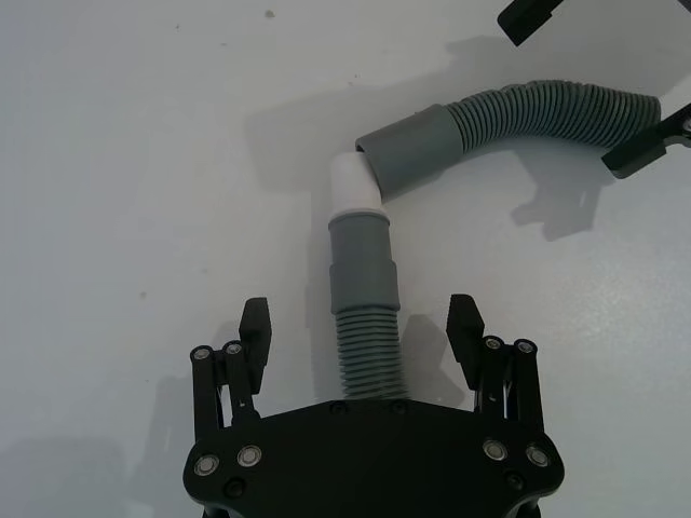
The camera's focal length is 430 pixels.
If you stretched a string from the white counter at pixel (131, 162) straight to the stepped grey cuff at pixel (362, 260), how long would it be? 10 cm
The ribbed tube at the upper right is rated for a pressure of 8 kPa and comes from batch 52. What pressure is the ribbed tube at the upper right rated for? It is rated for 8 kPa.
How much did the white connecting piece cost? Can't tell from the photo.
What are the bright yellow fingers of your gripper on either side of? A hose, but your fingers are black.
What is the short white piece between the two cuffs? A pipe connector
